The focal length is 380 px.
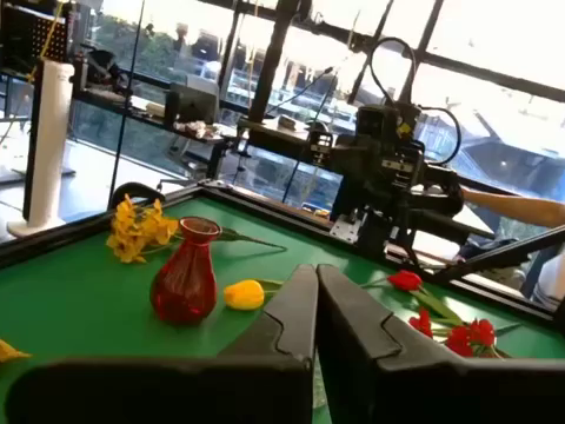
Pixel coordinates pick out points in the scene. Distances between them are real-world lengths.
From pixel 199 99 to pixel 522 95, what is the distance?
2185 millimetres

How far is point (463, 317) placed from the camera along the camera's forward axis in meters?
0.61

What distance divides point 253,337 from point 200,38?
3.34 metres

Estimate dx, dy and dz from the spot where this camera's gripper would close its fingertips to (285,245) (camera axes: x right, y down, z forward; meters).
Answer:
(-0.004, 0.039, 0.565)

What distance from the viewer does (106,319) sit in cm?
35.5

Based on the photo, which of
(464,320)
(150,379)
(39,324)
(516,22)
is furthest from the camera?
(516,22)

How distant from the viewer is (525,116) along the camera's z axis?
2677mm

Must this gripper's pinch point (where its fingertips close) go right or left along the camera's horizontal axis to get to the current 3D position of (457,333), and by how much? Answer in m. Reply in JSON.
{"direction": "right", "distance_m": 0.204}

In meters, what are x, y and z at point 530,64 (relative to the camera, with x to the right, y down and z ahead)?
(1.646, -0.982, 2.552)

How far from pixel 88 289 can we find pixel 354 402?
1.284 ft

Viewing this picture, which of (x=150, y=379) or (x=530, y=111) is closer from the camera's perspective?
(x=150, y=379)

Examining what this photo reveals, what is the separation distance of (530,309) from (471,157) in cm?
241.2

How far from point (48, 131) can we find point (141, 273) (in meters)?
1.79

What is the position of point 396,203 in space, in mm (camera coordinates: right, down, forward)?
(206, -16, 698)

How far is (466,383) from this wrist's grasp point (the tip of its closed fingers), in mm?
75

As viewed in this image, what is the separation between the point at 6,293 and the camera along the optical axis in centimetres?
34.7

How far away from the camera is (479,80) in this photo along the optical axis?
2.67 meters

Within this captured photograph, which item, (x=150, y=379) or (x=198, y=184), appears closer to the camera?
(x=150, y=379)

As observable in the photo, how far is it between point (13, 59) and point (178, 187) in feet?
7.08

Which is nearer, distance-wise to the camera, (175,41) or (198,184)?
(198,184)

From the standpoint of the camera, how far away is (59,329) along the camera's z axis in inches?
12.86

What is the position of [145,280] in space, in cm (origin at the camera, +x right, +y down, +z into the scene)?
(-15.8, 7.9, 43.4)

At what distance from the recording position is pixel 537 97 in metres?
2.63

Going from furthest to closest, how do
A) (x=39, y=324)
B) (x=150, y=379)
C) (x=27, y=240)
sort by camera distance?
(x=27, y=240) > (x=39, y=324) > (x=150, y=379)

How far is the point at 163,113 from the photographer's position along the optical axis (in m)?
2.27

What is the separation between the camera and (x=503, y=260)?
0.68m

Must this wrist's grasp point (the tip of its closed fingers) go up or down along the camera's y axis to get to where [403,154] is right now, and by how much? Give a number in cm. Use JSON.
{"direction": "up", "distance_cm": 11.1}
